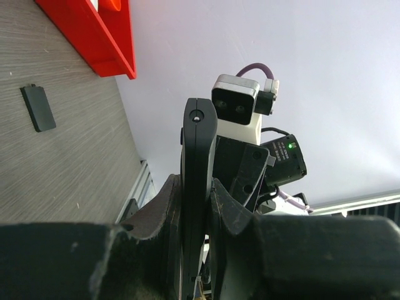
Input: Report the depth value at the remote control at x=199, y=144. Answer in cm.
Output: 9.3
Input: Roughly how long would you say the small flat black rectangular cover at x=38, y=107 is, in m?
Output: 0.059
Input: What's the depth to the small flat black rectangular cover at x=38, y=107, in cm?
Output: 31.0
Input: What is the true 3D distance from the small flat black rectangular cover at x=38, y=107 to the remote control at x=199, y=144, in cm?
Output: 30.4
